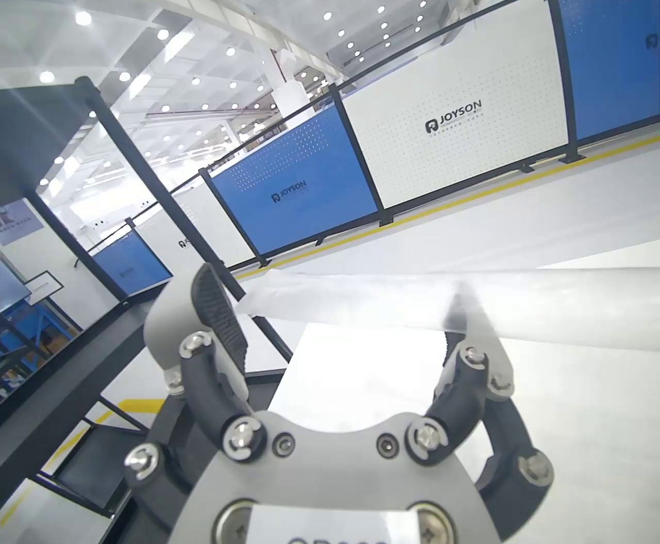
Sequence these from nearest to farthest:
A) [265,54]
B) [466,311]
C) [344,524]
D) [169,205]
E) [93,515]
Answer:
[344,524] → [466,311] → [169,205] → [93,515] → [265,54]

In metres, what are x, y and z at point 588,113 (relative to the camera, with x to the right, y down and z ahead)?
(1.795, -1.136, 1.558)

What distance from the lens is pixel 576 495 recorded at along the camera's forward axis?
0.13m

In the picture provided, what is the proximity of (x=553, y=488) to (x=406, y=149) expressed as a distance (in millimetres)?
2178

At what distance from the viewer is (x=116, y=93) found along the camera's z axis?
399.4cm

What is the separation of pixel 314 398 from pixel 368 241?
190.9 centimetres

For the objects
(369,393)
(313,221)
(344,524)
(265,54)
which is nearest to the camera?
(344,524)

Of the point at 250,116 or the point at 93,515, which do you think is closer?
the point at 93,515

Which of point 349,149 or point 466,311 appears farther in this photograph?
point 349,149

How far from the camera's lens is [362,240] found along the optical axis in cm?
220.7

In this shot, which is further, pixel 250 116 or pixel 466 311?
pixel 250 116

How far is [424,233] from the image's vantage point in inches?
71.79

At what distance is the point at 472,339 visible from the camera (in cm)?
9.2

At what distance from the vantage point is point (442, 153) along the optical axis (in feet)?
6.32

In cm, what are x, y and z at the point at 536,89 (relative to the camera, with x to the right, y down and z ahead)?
(138.5, -126.8, 156.9)

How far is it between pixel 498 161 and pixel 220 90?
5587 millimetres

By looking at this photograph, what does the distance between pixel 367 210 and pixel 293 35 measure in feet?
16.38

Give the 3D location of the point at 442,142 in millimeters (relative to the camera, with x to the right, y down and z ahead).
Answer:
(821, -1008, 1886)

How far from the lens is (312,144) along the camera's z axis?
2.05m

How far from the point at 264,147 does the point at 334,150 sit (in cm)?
62.4

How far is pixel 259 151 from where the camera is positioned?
7.040ft

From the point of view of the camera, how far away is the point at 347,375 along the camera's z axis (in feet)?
0.97

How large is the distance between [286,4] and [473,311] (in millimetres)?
6280
